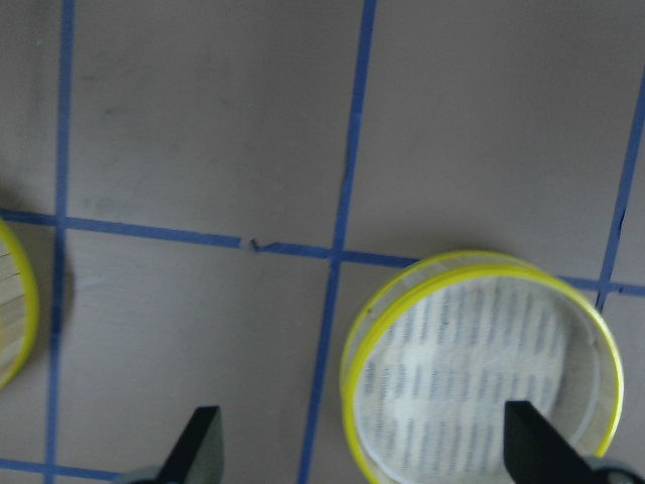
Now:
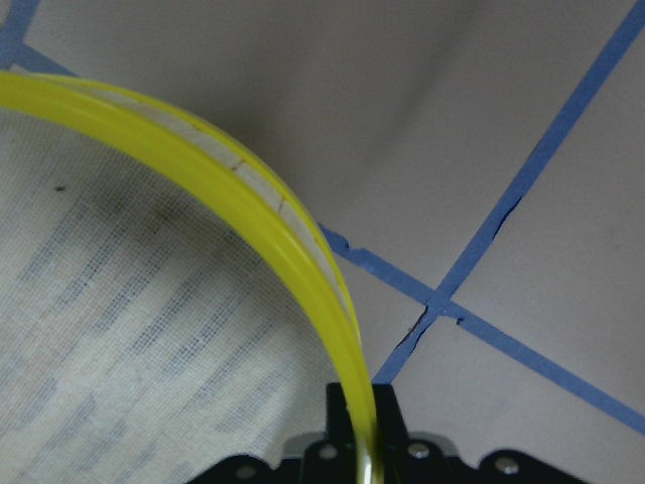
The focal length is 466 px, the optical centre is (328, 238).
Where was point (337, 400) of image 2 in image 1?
on the gripper
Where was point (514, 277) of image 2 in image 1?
[642, 253]
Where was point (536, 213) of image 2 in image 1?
[638, 213]
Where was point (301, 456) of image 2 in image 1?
on the gripper
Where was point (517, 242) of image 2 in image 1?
[635, 233]
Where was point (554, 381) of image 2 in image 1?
out of view
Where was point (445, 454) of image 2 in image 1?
on the gripper
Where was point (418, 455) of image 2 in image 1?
on the gripper
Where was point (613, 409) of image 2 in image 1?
out of view
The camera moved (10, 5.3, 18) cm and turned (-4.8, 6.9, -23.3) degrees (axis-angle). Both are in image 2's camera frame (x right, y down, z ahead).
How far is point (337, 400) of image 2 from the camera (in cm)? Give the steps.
Same point in image 1: it moves with the camera, so can't triangulate
Depth by eye ≈ 14.3 cm
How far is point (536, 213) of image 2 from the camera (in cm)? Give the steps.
Same point in image 1: (638, 213)
Lens distortion: small
Without the rotation = (638, 213) rotated by (4.8, -6.9, 23.3) degrees = (557, 283)
Disparity in y = 283 − 213 = 70 px
Pixels from centre = 283 − 238 = 45 px
Depth = (focal length × move down − pixels from centre × move ahead) ÷ disparity = (466 × 5.3 − 45 × 18) ÷ 70 = (2469.8 − 810) ÷ 70 = 1659.8 ÷ 70 = 23.7 cm
